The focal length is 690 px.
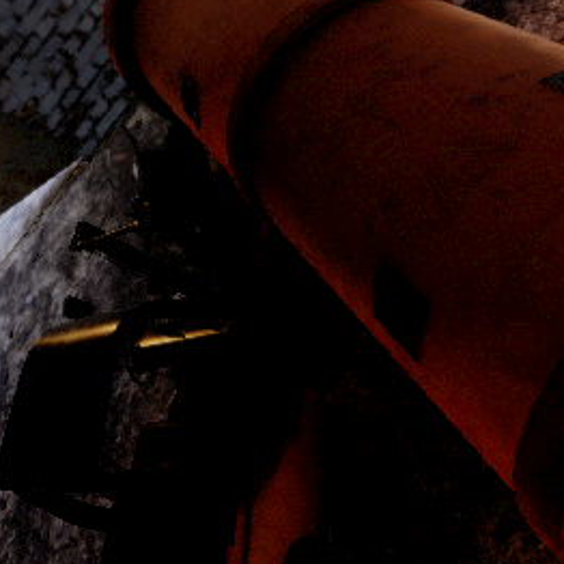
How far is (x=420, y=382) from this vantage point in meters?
3.97

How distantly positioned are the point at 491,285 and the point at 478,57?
139 centimetres

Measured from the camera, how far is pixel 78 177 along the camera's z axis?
10750mm

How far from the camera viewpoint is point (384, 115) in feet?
12.8

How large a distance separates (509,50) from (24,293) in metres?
8.41

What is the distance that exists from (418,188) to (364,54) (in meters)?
1.13

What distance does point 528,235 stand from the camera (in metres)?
3.16

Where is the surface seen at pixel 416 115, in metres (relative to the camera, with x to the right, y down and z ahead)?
(0.69, -0.91, 3.78)

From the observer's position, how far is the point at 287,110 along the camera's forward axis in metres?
4.53

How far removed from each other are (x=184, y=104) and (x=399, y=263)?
10.2 ft

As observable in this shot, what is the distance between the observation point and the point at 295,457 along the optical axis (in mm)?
5539

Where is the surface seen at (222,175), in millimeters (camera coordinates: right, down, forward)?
(-746, -1331, 8354)

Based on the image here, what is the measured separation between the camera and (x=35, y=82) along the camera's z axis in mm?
9488

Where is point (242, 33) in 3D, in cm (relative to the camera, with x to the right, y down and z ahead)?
(-31, -194, 515)

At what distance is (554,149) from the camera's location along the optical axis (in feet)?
10.7

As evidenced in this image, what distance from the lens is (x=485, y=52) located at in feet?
12.8

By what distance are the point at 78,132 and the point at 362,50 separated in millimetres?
7108
